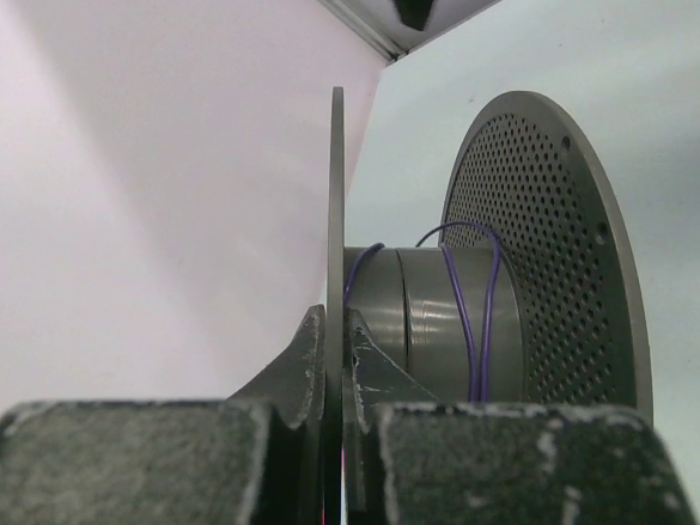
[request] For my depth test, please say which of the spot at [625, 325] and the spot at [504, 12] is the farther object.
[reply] Farther: the spot at [504, 12]
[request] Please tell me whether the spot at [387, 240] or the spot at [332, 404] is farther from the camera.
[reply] I'd go with the spot at [387, 240].
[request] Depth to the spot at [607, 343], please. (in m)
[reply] It's about 0.114 m away.
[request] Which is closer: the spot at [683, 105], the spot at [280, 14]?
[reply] Closer: the spot at [683, 105]
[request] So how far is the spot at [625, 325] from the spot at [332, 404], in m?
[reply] It comes to 0.069 m.
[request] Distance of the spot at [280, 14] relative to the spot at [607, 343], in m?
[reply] Best guess: 0.807 m.
